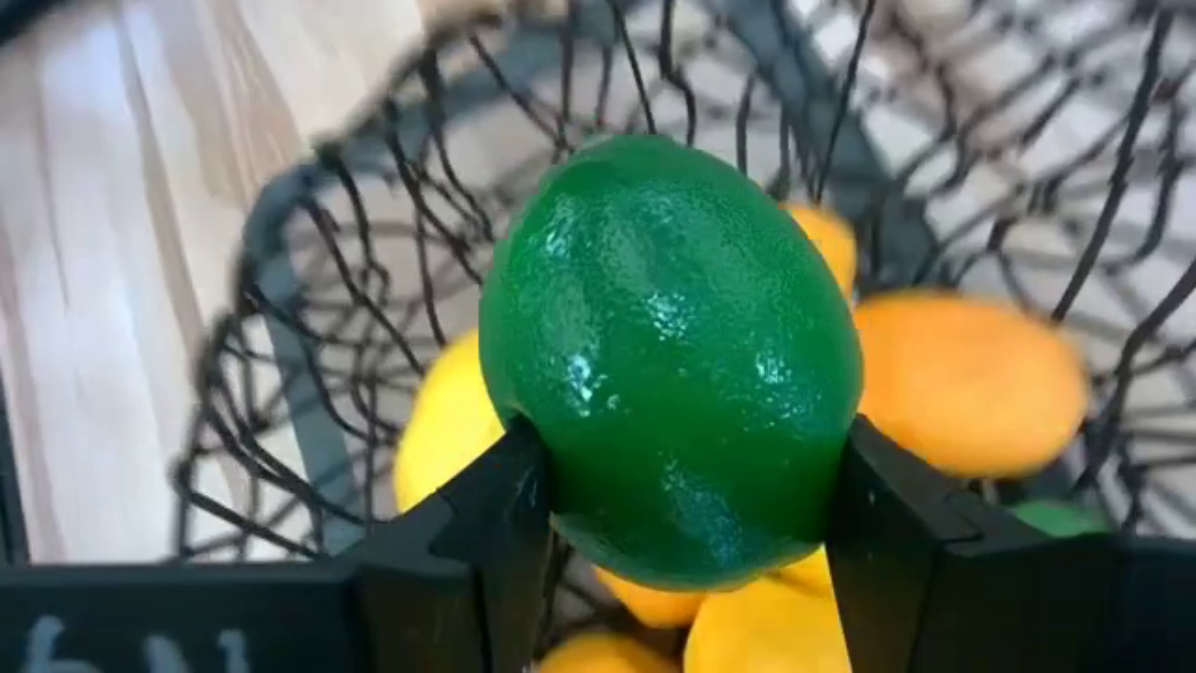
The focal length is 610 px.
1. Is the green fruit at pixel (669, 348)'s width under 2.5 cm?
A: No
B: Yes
A: No
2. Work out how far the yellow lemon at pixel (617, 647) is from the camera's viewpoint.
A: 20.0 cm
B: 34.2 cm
A: 20.0 cm
